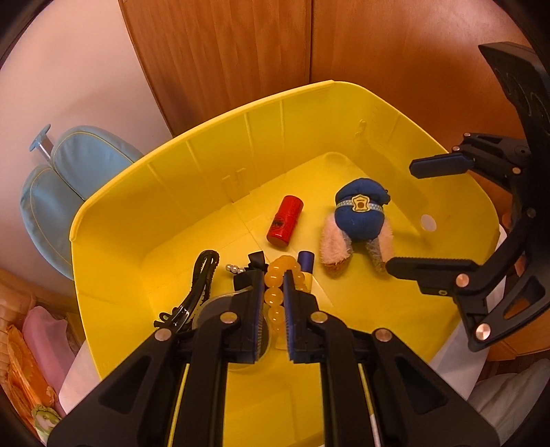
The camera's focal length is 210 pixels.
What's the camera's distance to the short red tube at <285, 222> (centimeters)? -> 21.5 cm.
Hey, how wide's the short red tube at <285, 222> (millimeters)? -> 25 mm.
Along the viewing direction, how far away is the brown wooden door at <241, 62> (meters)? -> 0.366 m.
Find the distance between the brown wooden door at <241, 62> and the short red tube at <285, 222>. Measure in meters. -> 0.402 m.
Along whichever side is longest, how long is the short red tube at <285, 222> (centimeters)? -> 5.8 cm.
